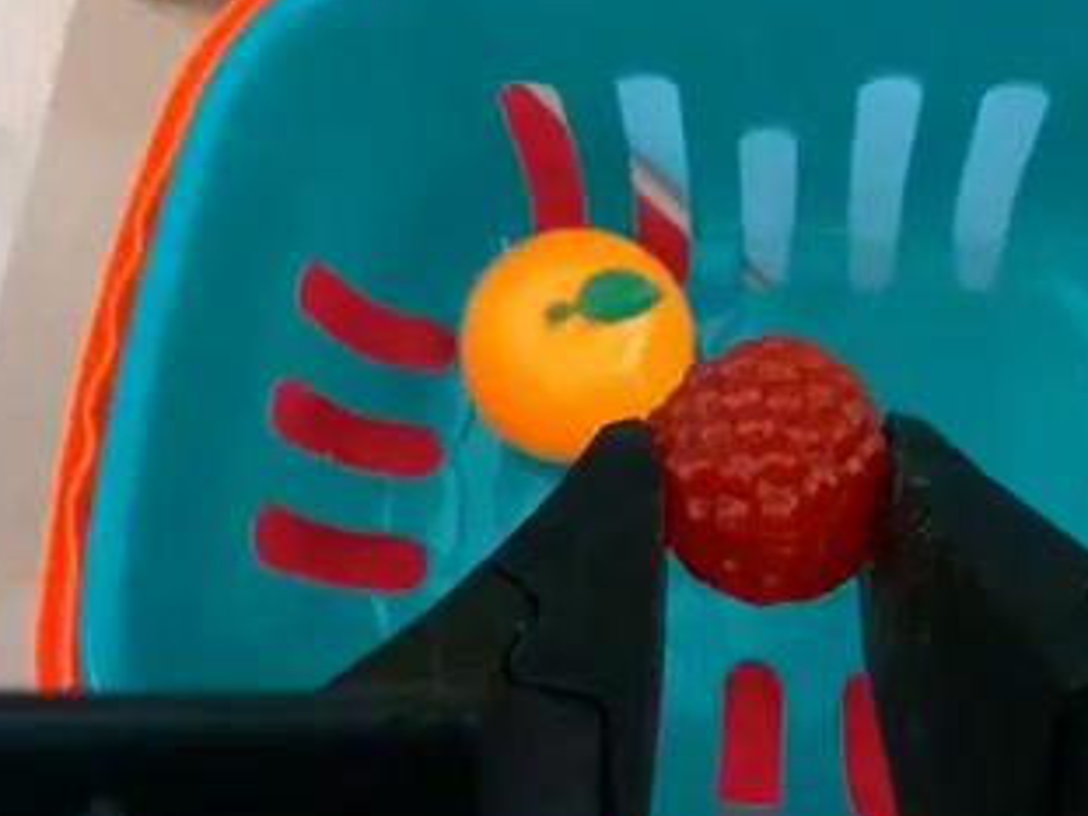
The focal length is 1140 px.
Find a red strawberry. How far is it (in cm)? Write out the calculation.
Location: (771, 443)
Endpoints: (753, 342), (796, 601)
Apparent span = sqrt((796 - 753)^2 + (601 - 342)^2) = 263 px
True span ≈ 2.3 cm
Distance from the camera = focal length * true span / apparent span = 1140 * 2.3 / 263 = 10.0 cm
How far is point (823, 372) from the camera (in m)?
0.101
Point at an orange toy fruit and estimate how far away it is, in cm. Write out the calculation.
Location: (575, 341)
Endpoints: (473, 394), (668, 277)
Apparent span = sqrt((668 - 473)^2 + (394 - 277)^2) = 227 px
True span ≈ 4.9 cm
Distance from the camera = focal length * true span / apparent span = 1140 * 4.9 / 227 = 24.6 cm
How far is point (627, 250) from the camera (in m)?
0.247
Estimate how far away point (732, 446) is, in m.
0.095
